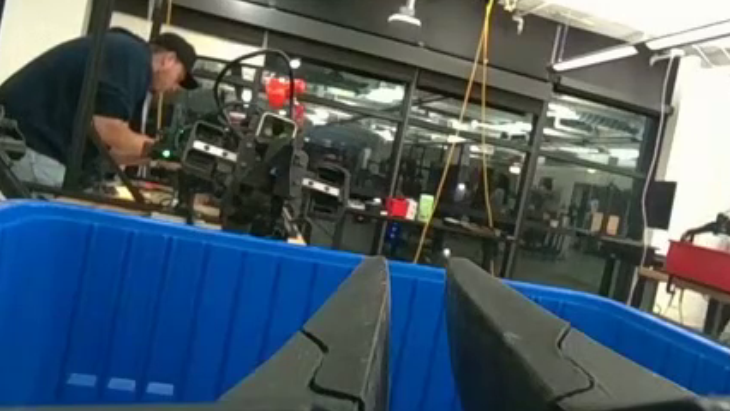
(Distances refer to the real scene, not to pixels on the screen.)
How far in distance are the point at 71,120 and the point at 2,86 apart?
23.4cm

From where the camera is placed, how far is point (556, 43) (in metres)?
5.229

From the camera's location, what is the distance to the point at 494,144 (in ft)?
17.230

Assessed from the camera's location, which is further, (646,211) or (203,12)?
(203,12)

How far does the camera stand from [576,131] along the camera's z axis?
533.9cm

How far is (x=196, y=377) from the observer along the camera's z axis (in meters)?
0.499

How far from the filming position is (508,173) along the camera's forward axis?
526.6 cm

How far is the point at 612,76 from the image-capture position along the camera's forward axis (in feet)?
17.263

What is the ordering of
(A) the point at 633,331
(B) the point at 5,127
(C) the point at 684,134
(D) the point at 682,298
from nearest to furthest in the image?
1. (A) the point at 633,331
2. (B) the point at 5,127
3. (D) the point at 682,298
4. (C) the point at 684,134

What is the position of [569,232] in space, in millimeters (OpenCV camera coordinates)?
(1969, 251, 5315)

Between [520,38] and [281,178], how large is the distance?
5087 millimetres

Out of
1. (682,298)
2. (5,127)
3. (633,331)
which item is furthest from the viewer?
(682,298)

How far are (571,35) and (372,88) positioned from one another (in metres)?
1.993

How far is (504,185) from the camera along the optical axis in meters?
5.261

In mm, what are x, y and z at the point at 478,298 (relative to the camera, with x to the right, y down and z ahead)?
(18, 14, 87)

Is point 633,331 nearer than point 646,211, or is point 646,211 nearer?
point 633,331

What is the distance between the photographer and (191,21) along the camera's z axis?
492.7 centimetres

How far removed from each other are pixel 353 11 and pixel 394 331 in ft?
16.159

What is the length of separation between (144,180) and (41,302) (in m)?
1.770

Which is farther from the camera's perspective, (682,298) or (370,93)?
(370,93)

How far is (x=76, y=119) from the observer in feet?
5.819

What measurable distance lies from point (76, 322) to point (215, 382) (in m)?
0.128

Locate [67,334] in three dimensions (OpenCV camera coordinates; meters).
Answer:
(-0.250, 0.109, 0.477)
